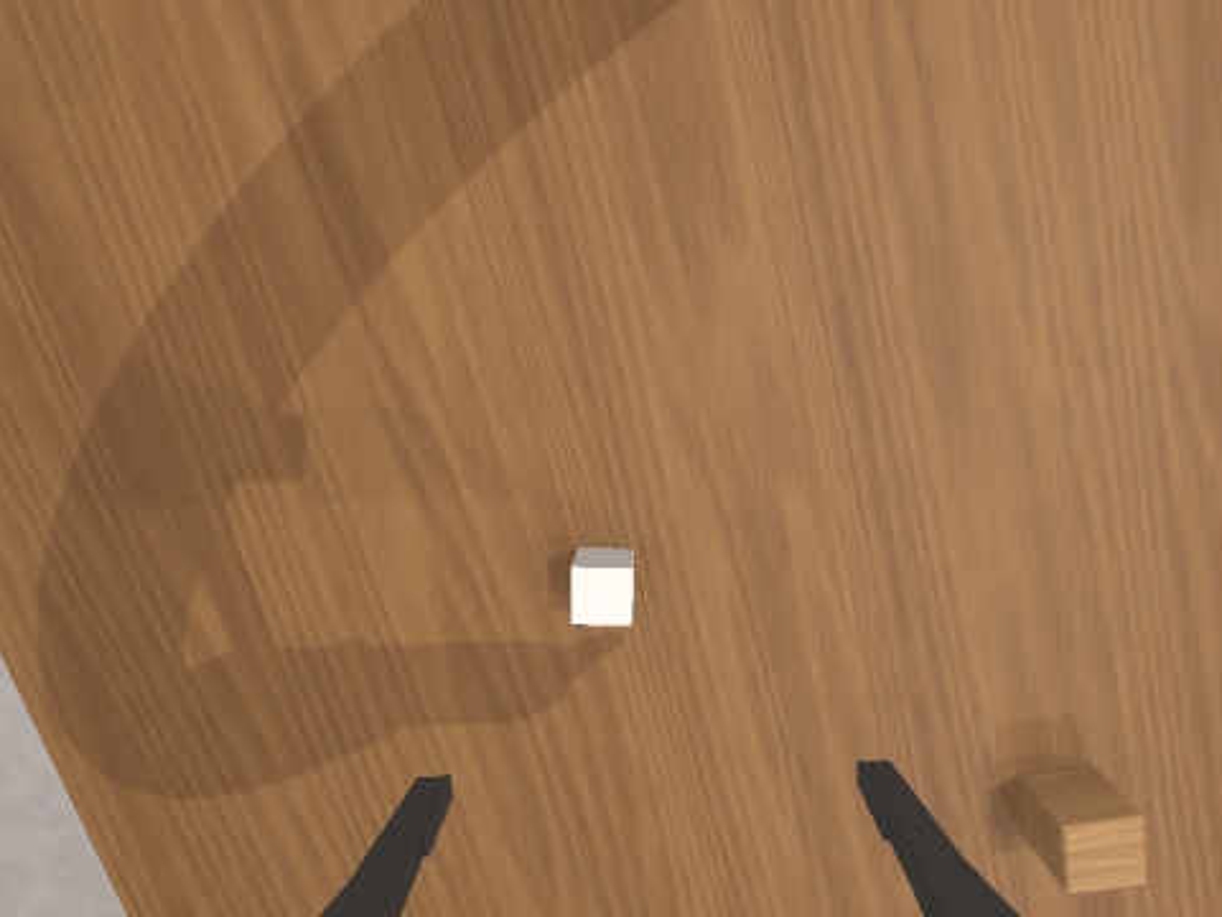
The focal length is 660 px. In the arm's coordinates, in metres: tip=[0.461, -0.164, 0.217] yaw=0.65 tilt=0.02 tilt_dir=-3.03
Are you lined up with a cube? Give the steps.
Cube: at (602, 587)
Where the gripper would land: (654, 579)
Error right in the image ≈ -0.021 m
Error up in the image ≈ 0.007 m
Image right, in the arm's axes = (cos(yaw), sin(yaw)) = (cos(0.65), sin(0.65)) = (0.796, 0.605)
Image up, in the arm's axes = (-sin(yaw), cos(yaw)) = (-0.605, 0.796)
Move = error right × image right + error up × image up = -0.021 × (0.796, 0.605) + 0.007 × (-0.605, 0.796) = (-0.021, -0.007) m
Goal = tip + move = (0.461, -0.164) + (-0.021, -0.007) = (0.440, -0.171) m
Distance to move = √((-0.021)² + (-0.007)²) = 0.022 m
Lined up (within 0.02 m)? 0.022 ≥ 0.02, so no
